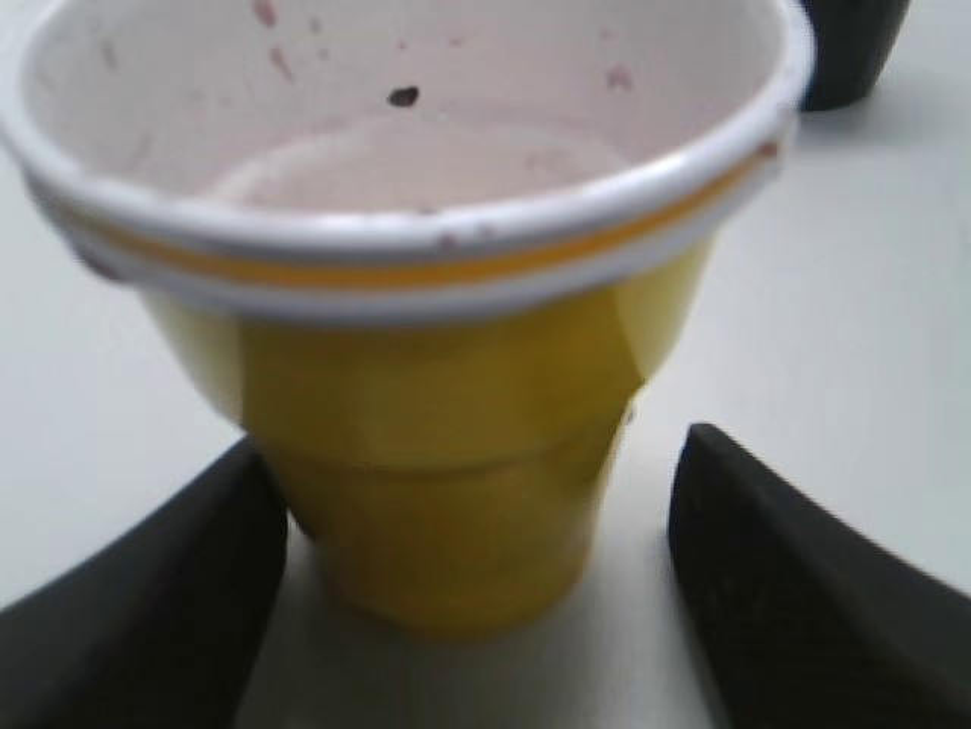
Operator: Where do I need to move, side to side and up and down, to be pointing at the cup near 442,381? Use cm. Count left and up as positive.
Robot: 0.4, 4.2
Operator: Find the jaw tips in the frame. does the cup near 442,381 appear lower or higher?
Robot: higher
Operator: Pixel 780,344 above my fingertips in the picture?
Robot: yes
